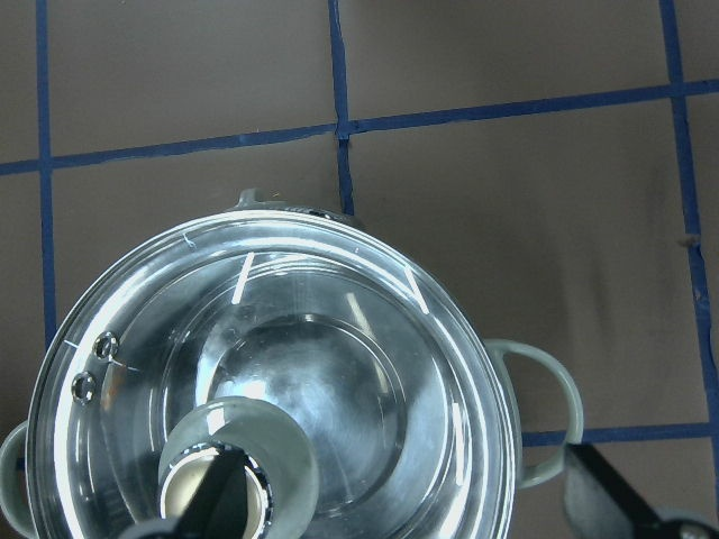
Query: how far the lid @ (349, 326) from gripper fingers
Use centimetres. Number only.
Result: 17.5
